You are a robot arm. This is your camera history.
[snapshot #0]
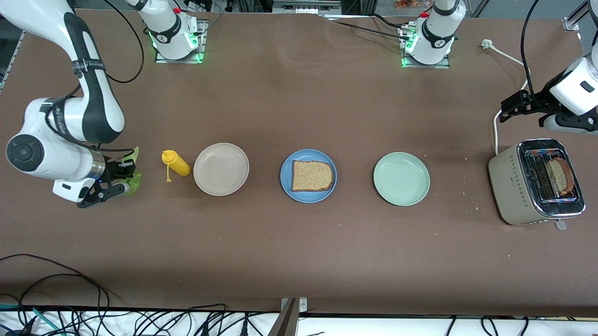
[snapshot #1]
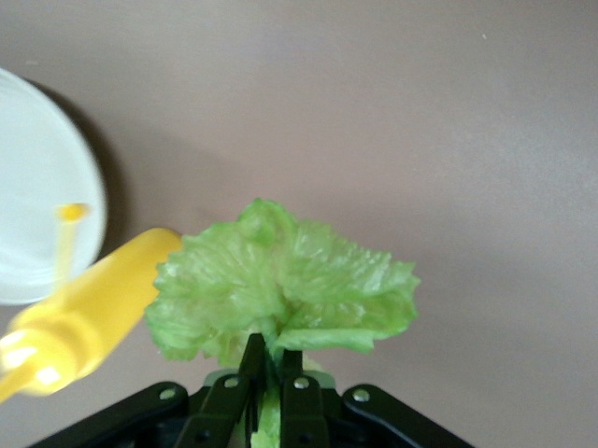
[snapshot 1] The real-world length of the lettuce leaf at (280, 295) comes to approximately 4.1 inches.
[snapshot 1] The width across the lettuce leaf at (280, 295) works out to 2.3 inches.
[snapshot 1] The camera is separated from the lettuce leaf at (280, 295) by 5.5 inches.
